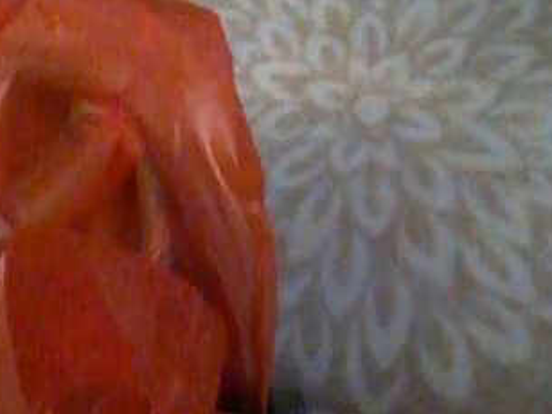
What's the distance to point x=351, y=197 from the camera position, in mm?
509 millimeters
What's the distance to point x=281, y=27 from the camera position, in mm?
640 millimeters
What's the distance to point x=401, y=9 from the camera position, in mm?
621 millimeters
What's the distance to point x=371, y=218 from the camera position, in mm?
496 millimeters
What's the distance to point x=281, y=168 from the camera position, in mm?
539 millimeters
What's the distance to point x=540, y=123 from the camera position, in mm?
517 millimeters
